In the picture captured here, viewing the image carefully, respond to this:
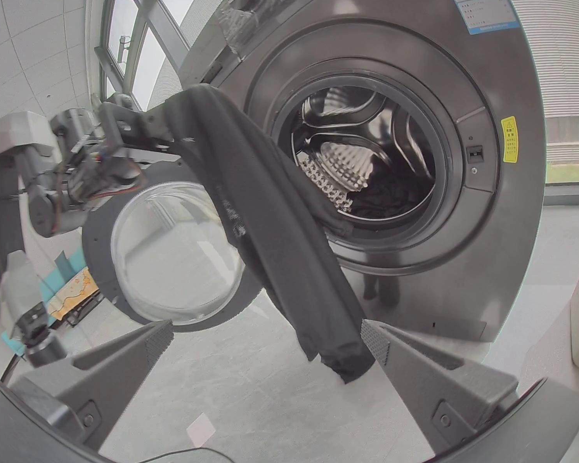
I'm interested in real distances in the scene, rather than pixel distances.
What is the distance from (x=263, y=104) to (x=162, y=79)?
176.1 centimetres

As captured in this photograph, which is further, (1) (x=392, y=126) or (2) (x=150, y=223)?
(1) (x=392, y=126)

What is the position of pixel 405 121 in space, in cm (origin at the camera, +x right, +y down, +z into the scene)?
(29.5, -26.6, 43.1)

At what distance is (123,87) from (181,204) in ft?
9.062

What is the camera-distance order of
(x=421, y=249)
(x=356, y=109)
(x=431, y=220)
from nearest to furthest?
(x=431, y=220) < (x=421, y=249) < (x=356, y=109)

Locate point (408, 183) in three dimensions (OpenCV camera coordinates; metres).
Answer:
(0.275, -0.106, 0.430)

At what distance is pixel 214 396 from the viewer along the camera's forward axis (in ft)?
1.726

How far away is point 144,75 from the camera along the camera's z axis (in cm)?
134.3

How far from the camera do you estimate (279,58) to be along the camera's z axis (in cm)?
24.2

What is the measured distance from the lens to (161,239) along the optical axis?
0.356 metres

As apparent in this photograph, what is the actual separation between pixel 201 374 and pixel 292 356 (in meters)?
0.365

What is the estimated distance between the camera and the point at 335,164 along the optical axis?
0.643 metres

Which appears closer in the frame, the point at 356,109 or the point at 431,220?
the point at 431,220

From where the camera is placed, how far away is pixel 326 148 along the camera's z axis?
0.633m

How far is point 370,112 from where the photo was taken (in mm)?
465

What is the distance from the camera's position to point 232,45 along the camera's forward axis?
0.246 m

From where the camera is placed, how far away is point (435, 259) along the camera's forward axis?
12.58 inches

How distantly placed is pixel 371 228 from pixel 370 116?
11.67 inches

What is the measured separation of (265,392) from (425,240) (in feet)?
1.873

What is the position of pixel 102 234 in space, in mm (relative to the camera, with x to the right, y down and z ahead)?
(-374, 11, 306)

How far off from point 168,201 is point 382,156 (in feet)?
1.809

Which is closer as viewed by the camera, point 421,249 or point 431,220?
point 431,220

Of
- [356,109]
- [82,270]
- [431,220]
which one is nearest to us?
[431,220]
